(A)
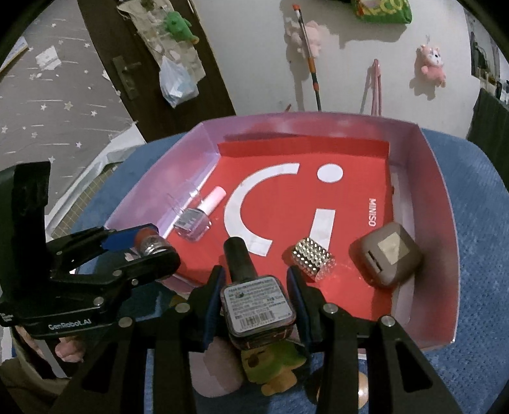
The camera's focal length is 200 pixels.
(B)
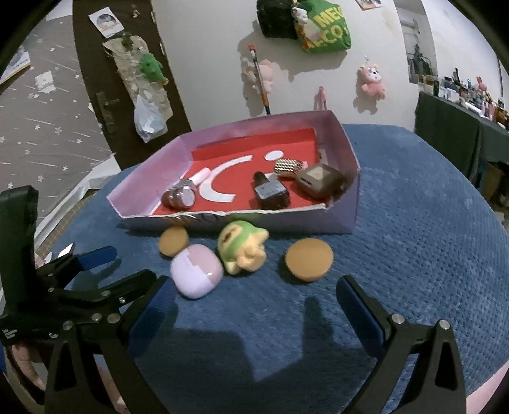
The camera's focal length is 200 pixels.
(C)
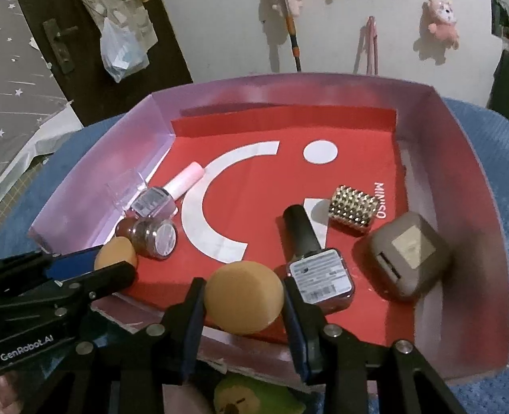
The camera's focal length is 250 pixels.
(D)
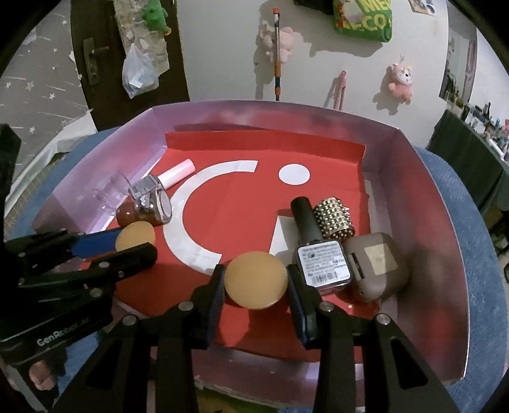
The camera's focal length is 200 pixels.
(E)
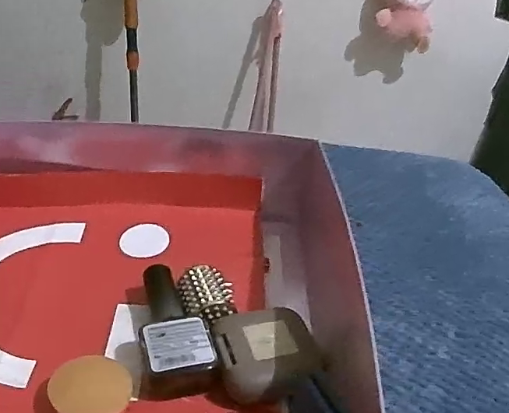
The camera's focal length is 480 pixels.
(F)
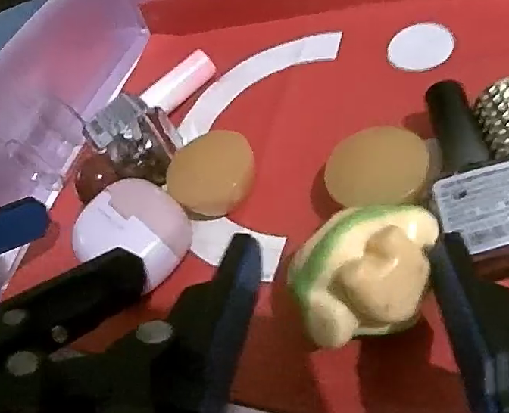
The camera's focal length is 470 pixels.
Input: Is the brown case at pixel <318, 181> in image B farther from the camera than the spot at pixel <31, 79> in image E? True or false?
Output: False.
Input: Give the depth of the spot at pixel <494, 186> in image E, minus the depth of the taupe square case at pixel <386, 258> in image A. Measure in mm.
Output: 333 mm.
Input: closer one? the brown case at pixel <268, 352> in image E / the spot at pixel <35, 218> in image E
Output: The brown case at pixel <268, 352> in image E.
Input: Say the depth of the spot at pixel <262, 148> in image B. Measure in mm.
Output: 350 mm.
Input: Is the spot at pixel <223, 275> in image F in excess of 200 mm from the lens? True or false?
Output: False.
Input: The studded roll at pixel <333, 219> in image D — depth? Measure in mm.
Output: 133 mm.
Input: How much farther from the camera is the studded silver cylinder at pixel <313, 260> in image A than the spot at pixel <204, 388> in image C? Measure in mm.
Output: 39 mm.
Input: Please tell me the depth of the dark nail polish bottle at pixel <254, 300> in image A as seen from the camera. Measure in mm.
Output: 90 mm.
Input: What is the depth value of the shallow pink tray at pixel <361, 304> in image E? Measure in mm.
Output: 184 mm.
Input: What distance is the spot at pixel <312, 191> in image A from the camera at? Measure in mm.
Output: 223 mm.
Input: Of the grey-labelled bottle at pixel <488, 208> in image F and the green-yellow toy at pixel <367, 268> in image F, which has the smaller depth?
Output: The green-yellow toy.
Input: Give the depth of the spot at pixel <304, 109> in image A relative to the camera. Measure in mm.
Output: 1247 mm.
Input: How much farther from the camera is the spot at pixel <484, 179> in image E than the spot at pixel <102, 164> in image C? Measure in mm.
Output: 247 mm.
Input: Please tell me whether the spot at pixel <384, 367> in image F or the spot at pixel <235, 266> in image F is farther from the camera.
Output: The spot at pixel <384, 367> in image F.
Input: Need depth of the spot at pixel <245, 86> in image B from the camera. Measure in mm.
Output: 1144 mm.
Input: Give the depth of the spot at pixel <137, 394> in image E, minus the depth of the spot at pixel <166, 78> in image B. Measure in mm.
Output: -768 mm.
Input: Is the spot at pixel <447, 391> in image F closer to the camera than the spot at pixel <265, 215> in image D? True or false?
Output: True.
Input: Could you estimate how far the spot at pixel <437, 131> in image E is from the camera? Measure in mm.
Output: 1484 mm.
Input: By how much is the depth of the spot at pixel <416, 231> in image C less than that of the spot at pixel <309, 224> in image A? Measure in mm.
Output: 66 mm.
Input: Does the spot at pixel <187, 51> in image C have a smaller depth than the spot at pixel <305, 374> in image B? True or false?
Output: False.
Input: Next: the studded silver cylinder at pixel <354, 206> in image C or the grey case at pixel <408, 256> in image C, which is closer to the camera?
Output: The grey case.
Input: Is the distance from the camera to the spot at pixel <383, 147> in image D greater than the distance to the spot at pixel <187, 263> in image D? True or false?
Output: True.
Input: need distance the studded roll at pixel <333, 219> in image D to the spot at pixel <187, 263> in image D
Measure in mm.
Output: 115 mm.
